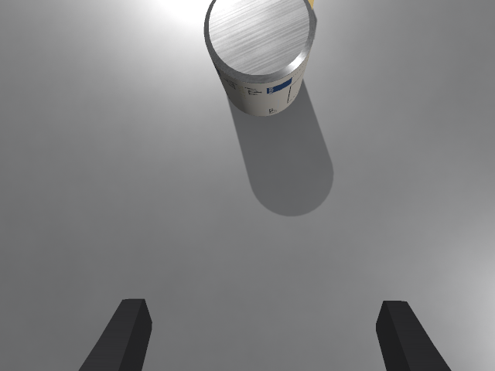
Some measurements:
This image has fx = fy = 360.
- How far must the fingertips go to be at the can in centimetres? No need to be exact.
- 18 cm
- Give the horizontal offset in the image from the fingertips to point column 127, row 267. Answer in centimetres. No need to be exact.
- left 13 cm
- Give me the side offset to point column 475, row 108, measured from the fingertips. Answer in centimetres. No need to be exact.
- right 20 cm
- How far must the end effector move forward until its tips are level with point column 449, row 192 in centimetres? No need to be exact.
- 20 cm
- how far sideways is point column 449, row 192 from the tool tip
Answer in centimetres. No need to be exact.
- right 18 cm
